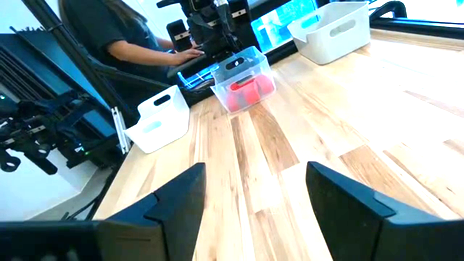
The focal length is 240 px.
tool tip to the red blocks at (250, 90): 423 mm
